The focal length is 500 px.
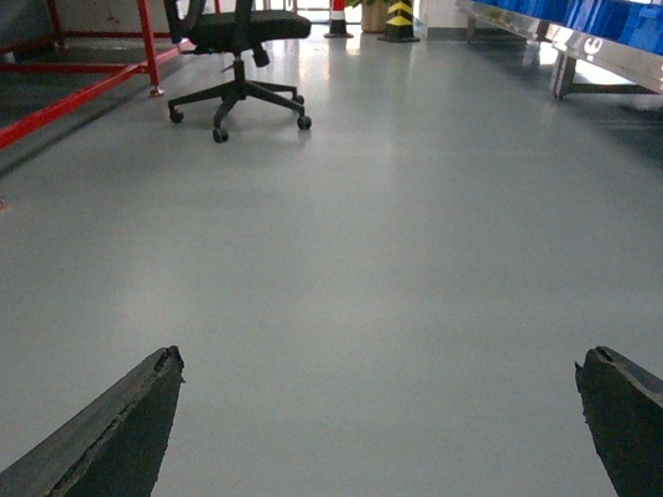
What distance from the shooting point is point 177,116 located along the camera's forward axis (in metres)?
2.24

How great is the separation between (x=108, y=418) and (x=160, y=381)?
1.4 cm

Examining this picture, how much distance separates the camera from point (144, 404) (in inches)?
3.38

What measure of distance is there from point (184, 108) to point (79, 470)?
2.60 m

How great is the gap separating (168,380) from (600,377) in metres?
0.08

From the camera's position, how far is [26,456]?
2.78 inches

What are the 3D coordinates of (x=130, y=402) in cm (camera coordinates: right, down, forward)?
(-3.3, 2.6, 8.2)

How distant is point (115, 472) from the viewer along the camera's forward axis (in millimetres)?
79

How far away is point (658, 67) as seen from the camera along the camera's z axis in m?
1.61

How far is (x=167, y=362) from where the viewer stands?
0.315 ft

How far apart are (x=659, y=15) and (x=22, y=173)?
2242 mm

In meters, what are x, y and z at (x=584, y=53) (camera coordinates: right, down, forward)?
(1.062, -0.820, 2.075)

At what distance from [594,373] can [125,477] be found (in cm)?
8.5

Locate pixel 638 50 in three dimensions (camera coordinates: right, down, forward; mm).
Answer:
(1073, -695, 1724)

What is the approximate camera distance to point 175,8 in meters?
1.96

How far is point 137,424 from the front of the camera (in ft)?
0.28

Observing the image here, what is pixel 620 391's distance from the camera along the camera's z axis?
0.276ft
